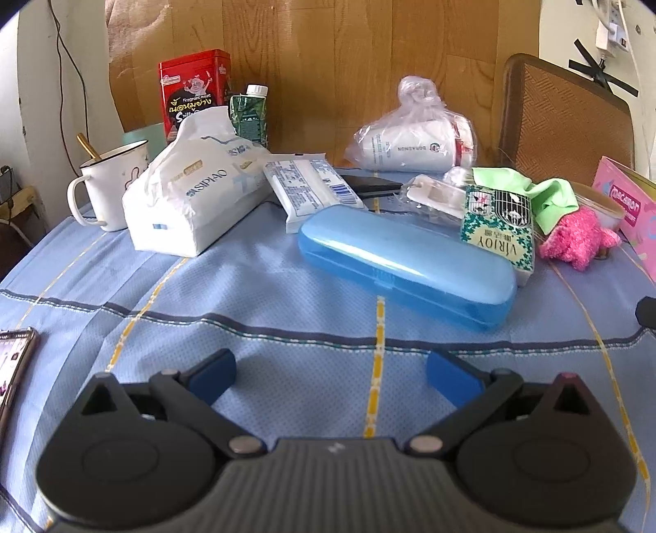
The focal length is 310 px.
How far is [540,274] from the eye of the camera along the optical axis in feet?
0.671

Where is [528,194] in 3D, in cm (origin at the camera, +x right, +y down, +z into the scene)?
(16.6, -7.5, 21.8)

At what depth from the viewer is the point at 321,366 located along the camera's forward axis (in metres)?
0.148

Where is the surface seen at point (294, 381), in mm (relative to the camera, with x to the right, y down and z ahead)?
(-20, 48, 141)

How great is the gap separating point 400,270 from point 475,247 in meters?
0.052

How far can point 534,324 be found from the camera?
0.541ft

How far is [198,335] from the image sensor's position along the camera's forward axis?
0.159 m

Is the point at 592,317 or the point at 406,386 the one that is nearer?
the point at 406,386

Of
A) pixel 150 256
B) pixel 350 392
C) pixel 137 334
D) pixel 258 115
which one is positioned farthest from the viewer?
pixel 258 115

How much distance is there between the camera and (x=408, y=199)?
25.5cm

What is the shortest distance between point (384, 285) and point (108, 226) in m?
0.307

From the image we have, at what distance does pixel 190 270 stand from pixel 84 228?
239 millimetres

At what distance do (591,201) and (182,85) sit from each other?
482 mm

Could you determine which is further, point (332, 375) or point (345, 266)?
point (345, 266)

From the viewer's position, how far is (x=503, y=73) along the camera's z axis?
1.159 ft

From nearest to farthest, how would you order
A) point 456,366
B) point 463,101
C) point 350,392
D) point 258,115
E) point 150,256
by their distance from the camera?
point 456,366
point 350,392
point 150,256
point 258,115
point 463,101

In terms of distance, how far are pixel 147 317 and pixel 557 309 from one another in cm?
27.9

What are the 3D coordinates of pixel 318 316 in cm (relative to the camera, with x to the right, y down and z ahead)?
(-1.0, 2.0, 17.6)

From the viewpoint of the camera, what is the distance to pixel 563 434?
5.0cm

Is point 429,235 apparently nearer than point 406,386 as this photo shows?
No

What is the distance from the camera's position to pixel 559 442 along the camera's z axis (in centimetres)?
4.8

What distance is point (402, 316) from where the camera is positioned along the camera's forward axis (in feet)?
0.574

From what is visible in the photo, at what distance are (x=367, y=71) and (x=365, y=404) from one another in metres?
0.465
